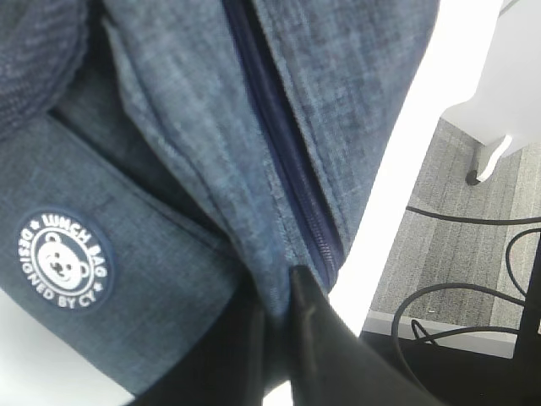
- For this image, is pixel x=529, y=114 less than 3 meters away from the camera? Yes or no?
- yes
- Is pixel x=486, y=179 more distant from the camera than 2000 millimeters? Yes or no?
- no
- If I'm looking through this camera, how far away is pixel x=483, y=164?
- From the viewpoint of this photo, pixel x=483, y=164 is 150 centimeters away.
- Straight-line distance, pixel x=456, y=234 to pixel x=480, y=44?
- Measured point to point, pixel x=456, y=234 and pixel x=480, y=44 are 106 centimeters apart.
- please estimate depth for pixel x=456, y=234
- Pixel x=456, y=234 is at a depth of 137 centimeters.
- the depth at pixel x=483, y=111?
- The z-distance from the camera to pixel x=483, y=111 is 142 centimeters.
